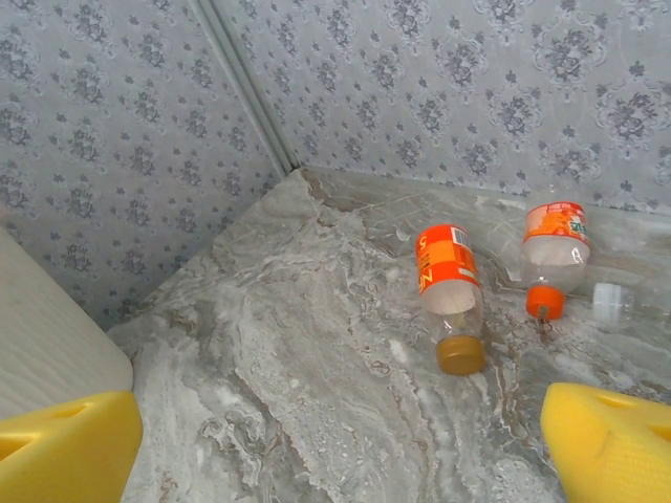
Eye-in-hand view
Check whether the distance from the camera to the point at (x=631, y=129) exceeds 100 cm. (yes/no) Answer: no
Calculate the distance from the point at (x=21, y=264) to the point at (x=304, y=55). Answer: Estimated: 47.3 cm.
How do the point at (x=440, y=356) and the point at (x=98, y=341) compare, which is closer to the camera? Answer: The point at (x=440, y=356) is closer to the camera.
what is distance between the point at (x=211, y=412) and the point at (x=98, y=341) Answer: Just about 17.2 cm.
